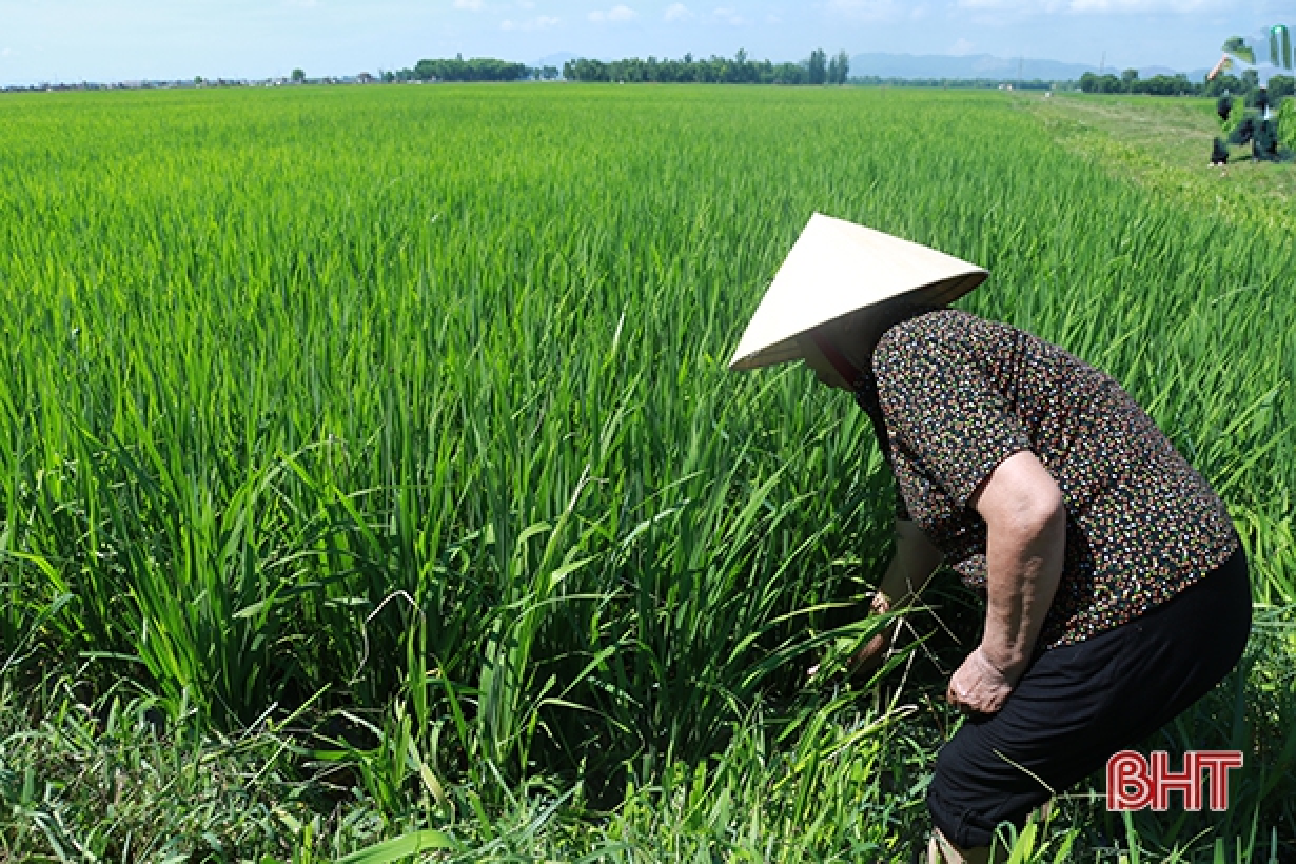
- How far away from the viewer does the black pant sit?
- 1.93 m
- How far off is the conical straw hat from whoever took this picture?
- 2.03 m
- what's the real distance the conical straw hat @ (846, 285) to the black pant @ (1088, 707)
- 0.75 m
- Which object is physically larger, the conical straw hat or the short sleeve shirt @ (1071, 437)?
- the short sleeve shirt
